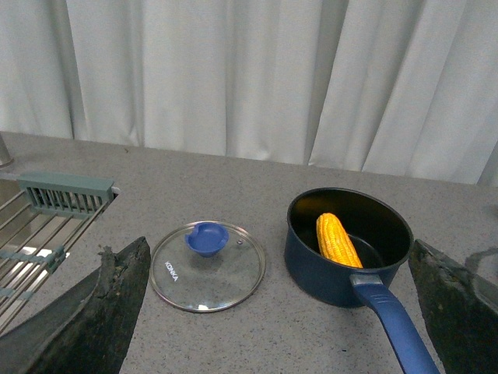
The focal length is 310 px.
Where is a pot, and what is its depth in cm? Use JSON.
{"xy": [379, 233], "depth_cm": 47.8}
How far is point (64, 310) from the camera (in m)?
0.066
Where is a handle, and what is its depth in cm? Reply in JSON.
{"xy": [410, 342], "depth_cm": 26.5}
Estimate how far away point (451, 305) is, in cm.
8.0
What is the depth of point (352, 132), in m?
0.681
